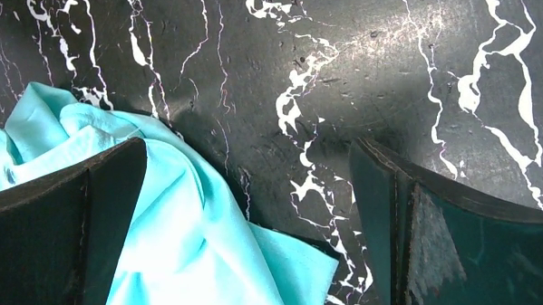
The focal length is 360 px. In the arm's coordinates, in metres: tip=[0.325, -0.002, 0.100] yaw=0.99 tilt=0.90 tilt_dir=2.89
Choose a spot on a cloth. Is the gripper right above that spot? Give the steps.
Cloth: at (195, 261)
Where the gripper would land: (301, 123)
Gap right in the image ≈ -0.074 m
Gap up in the image ≈ -0.099 m
Image right, in the arm's axes = (cos(yaw), sin(yaw)) = (cos(0.99), sin(0.99)) = (0.549, 0.836)
Image up, in the arm's axes = (-sin(yaw), cos(yaw)) = (-0.836, 0.549)
Move = gap right × image right + gap up × image up = -0.074 × (0.549, 0.836) + (-0.099) × (-0.836, 0.549) = (0.042, -0.116) m
New position = tip + move = (0.325, -0.002) + (0.042, -0.116) = (0.367, -0.118) m
Distance to move = √(0.042² + (-0.116)²) = 0.123 m
Lined up (within 0.02 m)? 0.123 ≥ 0.02, so no
